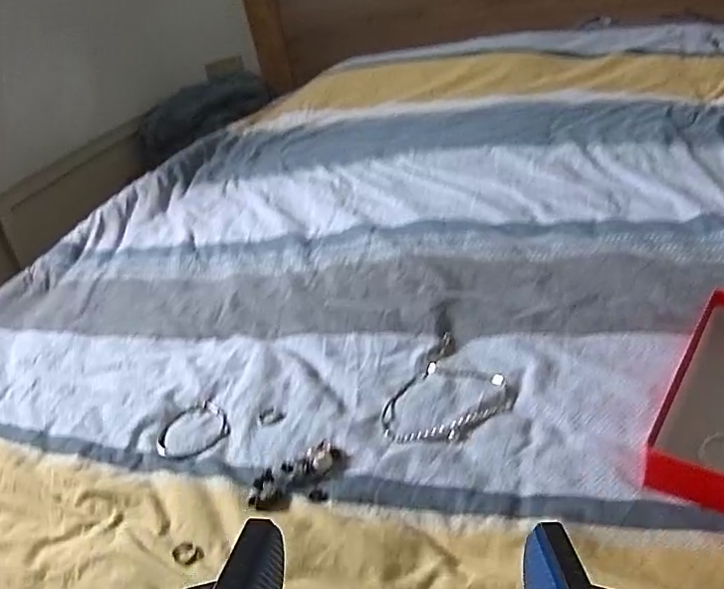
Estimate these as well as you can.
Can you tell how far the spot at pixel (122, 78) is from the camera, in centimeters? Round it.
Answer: 206 centimeters
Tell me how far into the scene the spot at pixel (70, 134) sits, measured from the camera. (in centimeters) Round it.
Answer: 186 centimeters
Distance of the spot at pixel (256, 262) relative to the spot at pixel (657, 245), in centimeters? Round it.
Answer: 52 centimeters
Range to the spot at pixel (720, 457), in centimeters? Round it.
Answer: 36 centimeters
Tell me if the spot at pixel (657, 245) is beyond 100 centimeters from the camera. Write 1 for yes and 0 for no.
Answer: 0
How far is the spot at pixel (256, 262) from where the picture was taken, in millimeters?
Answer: 838 millimeters
